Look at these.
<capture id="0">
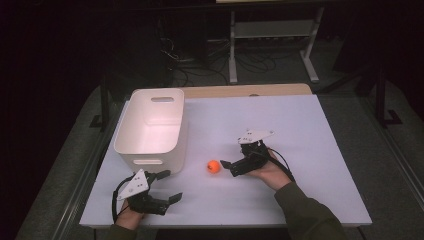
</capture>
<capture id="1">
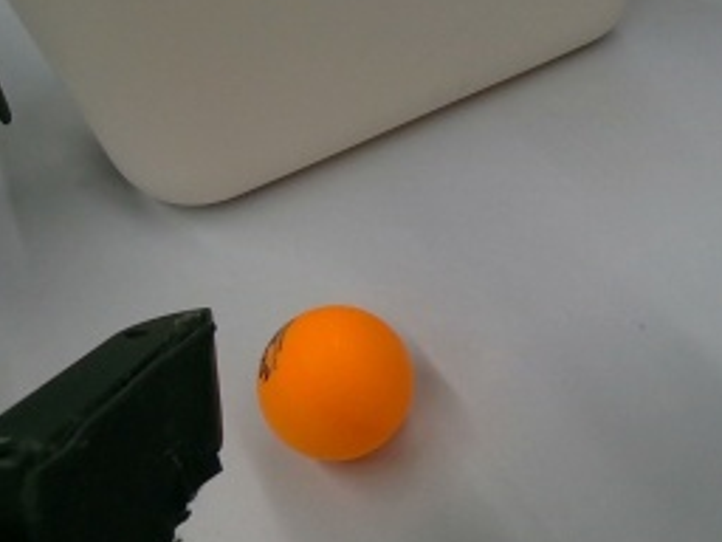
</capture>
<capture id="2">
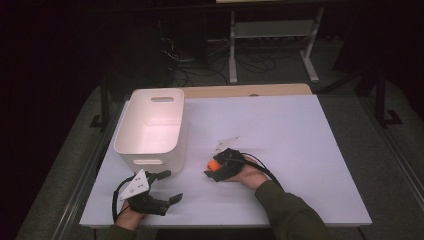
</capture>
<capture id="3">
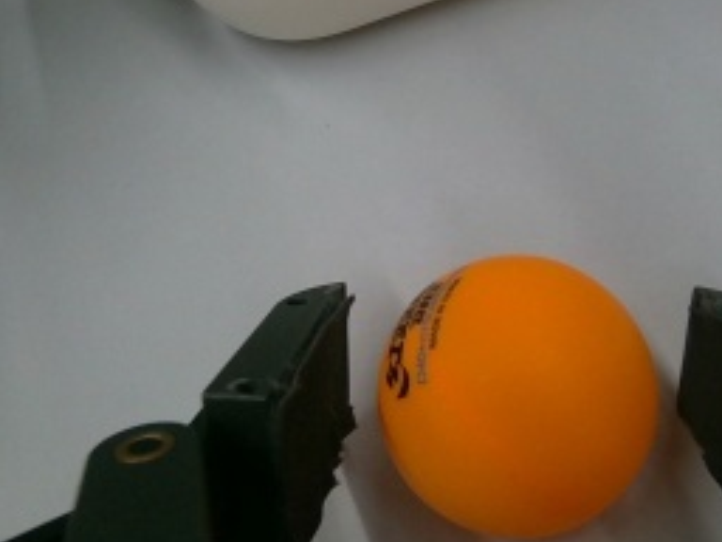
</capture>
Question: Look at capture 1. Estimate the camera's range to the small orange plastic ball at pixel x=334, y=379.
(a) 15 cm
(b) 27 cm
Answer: (a)

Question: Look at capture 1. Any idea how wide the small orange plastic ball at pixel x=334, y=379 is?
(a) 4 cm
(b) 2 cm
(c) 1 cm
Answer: (a)

